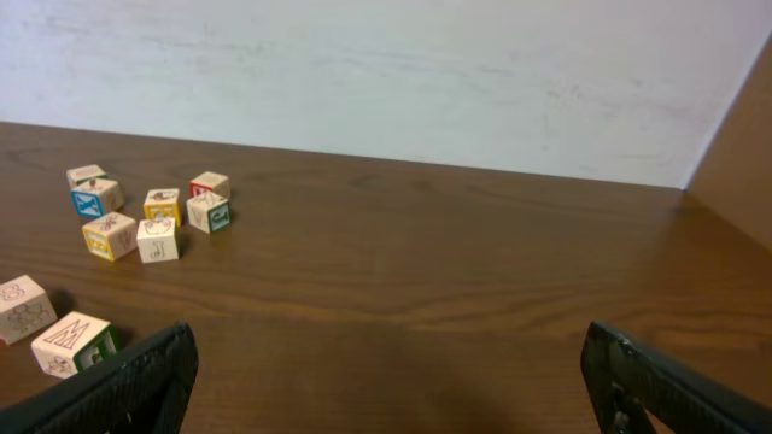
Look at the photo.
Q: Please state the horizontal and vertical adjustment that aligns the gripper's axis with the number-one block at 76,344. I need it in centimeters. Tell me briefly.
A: Move the gripper 19.1 centimeters left and 10.2 centimeters down.
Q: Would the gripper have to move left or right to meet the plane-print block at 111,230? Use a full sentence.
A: To reach the plane-print block at 111,230, the hand has to go left.
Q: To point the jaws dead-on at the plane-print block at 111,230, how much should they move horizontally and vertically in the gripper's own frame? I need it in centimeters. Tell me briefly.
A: Move 23.9 centimeters left and 8.3 centimeters down.
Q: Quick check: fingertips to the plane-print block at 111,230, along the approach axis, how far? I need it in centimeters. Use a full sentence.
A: Only counting the approach direction, the plane-print block at 111,230 is forward of the fingertip plane by 23.1 centimeters.
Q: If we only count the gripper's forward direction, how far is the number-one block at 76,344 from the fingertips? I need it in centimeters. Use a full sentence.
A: Only counting the approach direction, the number-one block at 76,344 is forward of the fingertip plane by 11.3 centimeters.
